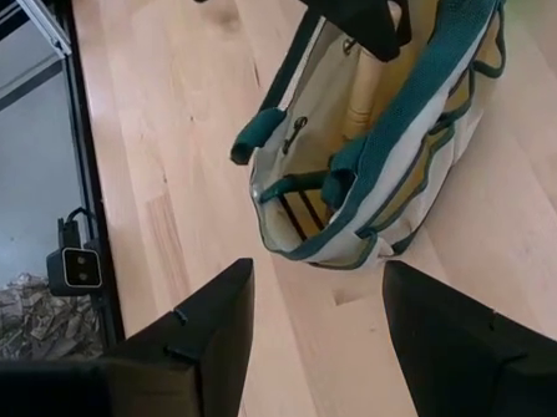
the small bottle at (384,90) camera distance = not in frame
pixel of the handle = (360,102)
